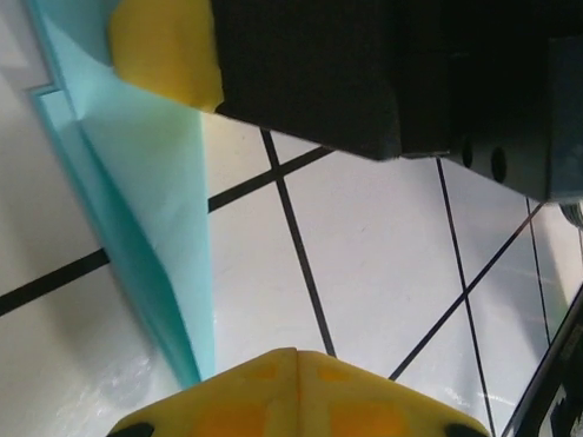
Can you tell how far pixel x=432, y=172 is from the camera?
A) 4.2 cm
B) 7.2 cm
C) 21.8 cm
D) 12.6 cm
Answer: C
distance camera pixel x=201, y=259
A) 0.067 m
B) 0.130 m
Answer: B
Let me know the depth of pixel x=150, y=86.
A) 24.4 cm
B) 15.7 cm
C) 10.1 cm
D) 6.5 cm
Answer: C
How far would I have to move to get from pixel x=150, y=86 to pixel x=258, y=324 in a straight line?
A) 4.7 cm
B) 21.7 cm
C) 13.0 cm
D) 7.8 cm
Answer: D
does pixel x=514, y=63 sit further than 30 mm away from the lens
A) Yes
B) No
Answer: A
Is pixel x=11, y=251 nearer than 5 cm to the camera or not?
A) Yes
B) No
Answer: B
